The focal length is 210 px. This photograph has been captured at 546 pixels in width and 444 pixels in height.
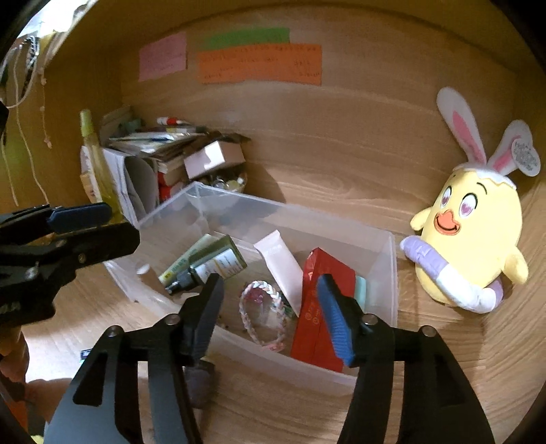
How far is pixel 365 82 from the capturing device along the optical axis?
8.38 inches

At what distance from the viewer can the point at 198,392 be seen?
0.391 feet

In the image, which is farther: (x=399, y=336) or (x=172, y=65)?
(x=172, y=65)

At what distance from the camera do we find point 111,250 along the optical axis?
8.7 cm

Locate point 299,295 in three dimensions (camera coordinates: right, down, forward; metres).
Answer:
(0.029, 0.067, 0.196)

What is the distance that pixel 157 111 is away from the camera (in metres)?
0.351

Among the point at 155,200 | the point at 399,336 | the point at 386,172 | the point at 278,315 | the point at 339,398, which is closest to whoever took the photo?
the point at 399,336

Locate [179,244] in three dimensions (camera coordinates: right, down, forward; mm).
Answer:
(-119, 23, 261)

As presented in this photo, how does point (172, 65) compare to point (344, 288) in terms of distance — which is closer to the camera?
point (344, 288)

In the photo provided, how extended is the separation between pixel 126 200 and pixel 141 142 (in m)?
0.095

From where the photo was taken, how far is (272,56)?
0.766ft

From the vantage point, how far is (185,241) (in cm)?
27.3

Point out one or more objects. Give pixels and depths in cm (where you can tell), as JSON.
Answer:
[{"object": "small beige stick", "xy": [145, 273], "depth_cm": 13.7}, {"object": "red box", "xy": [319, 297]}, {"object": "dark green bottle", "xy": [218, 263], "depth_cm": 20.2}, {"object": "braided bracelet", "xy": [262, 312]}, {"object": "white tube", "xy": [281, 264], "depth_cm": 22.1}]

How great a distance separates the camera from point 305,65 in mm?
228

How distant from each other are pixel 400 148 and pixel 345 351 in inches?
11.28

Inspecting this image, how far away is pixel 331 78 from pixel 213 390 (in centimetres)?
38.2

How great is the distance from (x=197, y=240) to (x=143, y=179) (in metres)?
0.130

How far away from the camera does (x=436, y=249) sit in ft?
0.582
